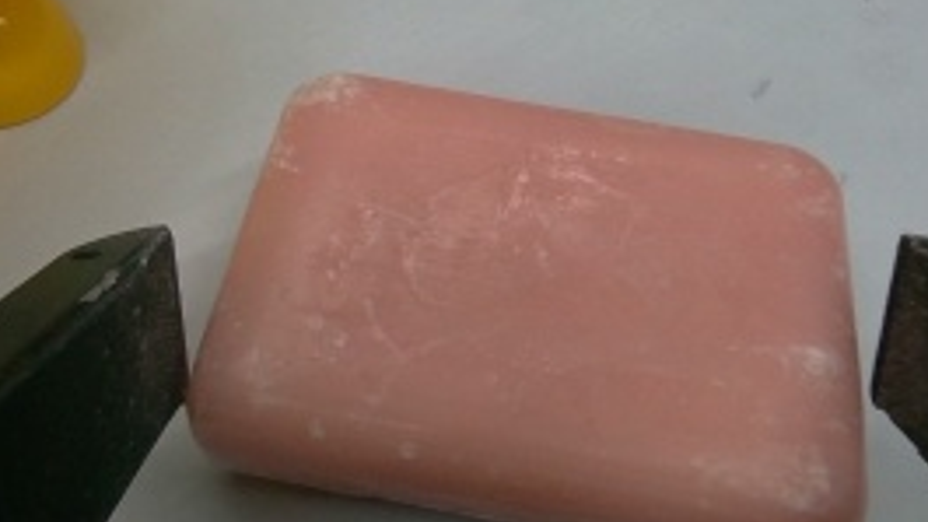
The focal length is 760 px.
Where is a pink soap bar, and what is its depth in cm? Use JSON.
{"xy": [534, 313], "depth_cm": 8.7}
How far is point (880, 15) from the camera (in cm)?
15.2
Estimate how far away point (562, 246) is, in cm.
9.1
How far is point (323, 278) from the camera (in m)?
0.09
